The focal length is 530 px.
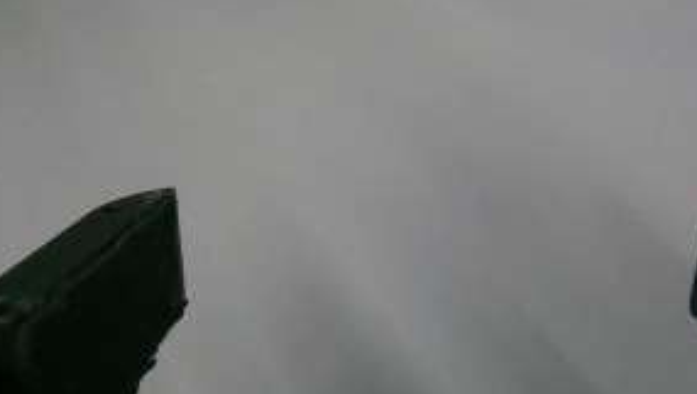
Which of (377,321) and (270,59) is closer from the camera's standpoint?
(377,321)

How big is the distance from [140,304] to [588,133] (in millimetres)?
136

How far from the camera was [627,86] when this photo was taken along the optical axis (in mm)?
167

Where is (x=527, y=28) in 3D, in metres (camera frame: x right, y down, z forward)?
(0.067, -0.063, 0.191)

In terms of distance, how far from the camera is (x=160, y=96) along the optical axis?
0.666 feet

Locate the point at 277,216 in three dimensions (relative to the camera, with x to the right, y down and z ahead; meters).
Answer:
(-0.021, 0.006, 0.162)

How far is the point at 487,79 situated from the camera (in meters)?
0.179

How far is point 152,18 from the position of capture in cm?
23.4

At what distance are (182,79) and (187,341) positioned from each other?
0.106 metres

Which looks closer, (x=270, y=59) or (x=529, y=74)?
(x=529, y=74)

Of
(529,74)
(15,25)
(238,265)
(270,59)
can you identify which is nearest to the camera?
(238,265)

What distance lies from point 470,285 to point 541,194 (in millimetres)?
35

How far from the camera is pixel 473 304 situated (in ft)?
0.444

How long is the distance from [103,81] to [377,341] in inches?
6.06

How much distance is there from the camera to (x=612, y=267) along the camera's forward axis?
0.134m

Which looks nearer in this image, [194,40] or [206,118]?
[206,118]

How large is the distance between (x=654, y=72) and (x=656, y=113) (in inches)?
0.75

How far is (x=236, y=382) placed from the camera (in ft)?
0.445

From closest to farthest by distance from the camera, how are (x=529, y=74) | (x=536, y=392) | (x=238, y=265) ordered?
(x=536, y=392)
(x=238, y=265)
(x=529, y=74)

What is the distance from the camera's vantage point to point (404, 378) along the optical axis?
0.421 ft

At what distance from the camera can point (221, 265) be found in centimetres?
15.6

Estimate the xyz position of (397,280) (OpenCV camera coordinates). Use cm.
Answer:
(1.3, 2.2, 14.3)
